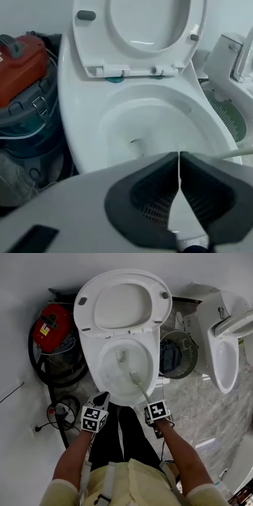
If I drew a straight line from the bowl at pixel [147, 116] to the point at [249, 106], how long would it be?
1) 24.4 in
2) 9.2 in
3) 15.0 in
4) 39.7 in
1) 24.4 in
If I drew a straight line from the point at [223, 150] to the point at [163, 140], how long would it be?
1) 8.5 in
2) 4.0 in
1) 8.5 in
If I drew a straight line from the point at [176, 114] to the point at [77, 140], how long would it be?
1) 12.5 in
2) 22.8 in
1) 12.5 in
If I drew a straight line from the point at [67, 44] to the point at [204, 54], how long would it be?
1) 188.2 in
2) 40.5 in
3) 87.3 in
2) 40.5 in
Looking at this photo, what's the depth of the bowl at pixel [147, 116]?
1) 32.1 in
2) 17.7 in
2) 17.7 in
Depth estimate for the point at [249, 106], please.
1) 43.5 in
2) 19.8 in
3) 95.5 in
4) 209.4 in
2) 19.8 in
